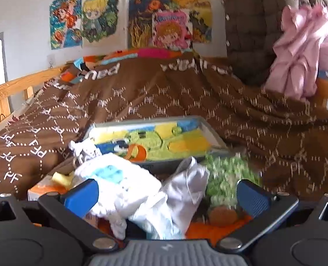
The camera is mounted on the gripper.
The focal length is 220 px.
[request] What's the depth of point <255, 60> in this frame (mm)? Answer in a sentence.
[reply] Looking through the camera, point <255, 60> is about 835 millimetres away.
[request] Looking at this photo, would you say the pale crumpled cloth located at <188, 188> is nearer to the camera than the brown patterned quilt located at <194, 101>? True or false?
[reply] True.
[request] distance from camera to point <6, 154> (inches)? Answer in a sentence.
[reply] The camera sees point <6, 154> at a depth of 15.1 inches.
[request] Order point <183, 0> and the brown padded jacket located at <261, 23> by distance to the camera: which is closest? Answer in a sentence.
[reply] Between the brown padded jacket located at <261, 23> and point <183, 0>, the nearer to the camera turns out to be the brown padded jacket located at <261, 23>.
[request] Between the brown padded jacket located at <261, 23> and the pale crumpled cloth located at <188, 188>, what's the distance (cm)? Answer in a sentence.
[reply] Measured in 3D, the distance from the brown padded jacket located at <261, 23> to the pale crumpled cloth located at <188, 188> is 82.5 centimetres.
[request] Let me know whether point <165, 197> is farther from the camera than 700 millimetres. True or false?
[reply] False.
